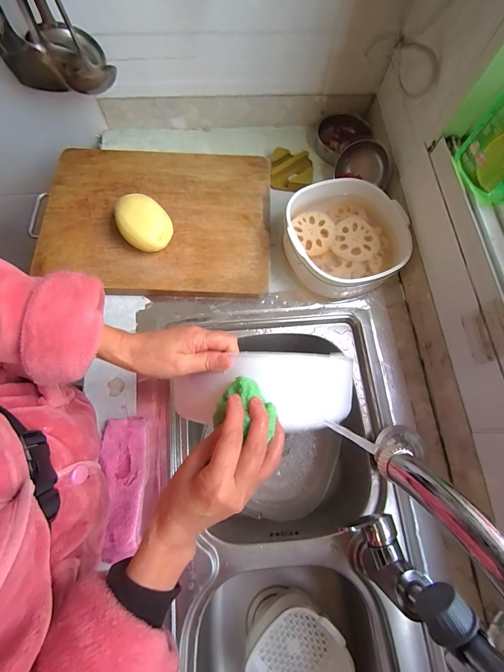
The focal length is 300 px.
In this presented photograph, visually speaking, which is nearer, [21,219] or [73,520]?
[73,520]

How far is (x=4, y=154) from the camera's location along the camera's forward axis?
69.4 centimetres

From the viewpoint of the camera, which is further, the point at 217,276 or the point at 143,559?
the point at 217,276

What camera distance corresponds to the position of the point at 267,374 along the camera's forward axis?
0.34 metres

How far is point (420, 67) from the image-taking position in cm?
45.0

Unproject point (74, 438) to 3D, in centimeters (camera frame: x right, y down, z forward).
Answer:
(-20.7, 11.9, 35.4)

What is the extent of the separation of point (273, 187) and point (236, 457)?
1.834 ft

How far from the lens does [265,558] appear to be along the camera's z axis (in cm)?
45.3

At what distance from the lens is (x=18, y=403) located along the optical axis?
1.110 ft

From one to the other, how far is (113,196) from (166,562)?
1.934 feet

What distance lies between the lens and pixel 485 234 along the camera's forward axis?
16.55 inches

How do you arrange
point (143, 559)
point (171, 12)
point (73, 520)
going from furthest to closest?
point (171, 12) > point (73, 520) > point (143, 559)

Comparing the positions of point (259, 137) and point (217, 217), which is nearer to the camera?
point (217, 217)

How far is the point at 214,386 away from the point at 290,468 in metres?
0.35

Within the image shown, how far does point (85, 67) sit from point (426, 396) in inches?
29.99

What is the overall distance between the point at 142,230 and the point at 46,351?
0.28 meters

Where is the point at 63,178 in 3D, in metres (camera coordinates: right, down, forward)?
(-0.363, -0.305, 0.586)

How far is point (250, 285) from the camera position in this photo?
52.9 centimetres

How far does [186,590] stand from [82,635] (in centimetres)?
22.6

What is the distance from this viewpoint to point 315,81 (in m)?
0.59

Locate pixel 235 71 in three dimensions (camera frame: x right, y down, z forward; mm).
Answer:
(-30, -492, 566)

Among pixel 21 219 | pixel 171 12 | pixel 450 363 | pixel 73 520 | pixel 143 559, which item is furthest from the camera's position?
pixel 21 219

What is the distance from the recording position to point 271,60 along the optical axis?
0.55 m
